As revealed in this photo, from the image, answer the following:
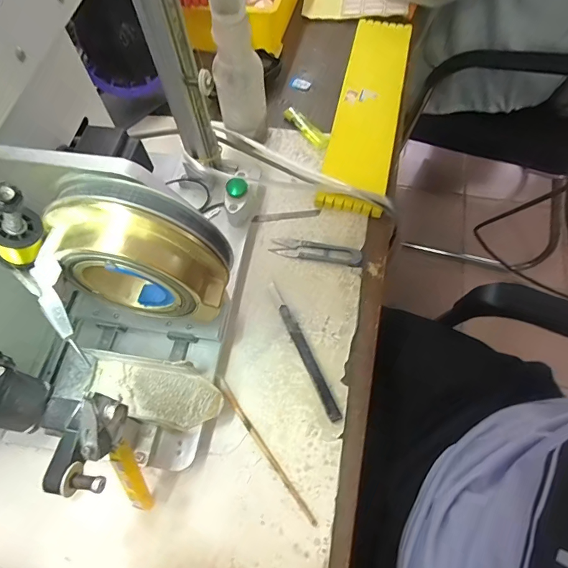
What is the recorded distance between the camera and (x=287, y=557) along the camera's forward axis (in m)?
0.30

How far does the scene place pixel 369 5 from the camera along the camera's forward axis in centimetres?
61.2

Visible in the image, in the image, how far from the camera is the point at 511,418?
391mm

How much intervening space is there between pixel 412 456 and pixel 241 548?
0.21 meters

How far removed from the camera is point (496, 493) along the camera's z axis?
0.32 metres

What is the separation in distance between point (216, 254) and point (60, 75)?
0.28 meters

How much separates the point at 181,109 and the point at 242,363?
0.25 metres

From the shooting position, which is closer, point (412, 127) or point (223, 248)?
point (223, 248)

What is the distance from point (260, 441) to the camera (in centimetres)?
34.2

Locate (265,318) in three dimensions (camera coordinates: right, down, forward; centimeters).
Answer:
(-1.9, 3.8, 40.0)

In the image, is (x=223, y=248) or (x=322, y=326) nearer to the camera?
(x=223, y=248)

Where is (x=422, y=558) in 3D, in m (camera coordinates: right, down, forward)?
(0.125, 0.251, 0.333)

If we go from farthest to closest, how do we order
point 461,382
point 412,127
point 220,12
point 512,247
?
1. point 512,247
2. point 412,127
3. point 461,382
4. point 220,12

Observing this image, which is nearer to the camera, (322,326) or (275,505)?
(275,505)

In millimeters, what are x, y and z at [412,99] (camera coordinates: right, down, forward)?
(269, -382, 823)

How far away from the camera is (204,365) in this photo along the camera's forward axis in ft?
1.17

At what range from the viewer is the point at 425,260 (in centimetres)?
115.6

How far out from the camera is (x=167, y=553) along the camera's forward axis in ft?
0.99

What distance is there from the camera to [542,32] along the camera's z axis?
2.441 feet

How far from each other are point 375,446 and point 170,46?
1.435 feet

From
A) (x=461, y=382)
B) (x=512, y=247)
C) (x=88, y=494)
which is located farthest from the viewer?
(x=512, y=247)

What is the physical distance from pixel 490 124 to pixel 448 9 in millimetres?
297

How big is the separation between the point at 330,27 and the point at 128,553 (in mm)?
727
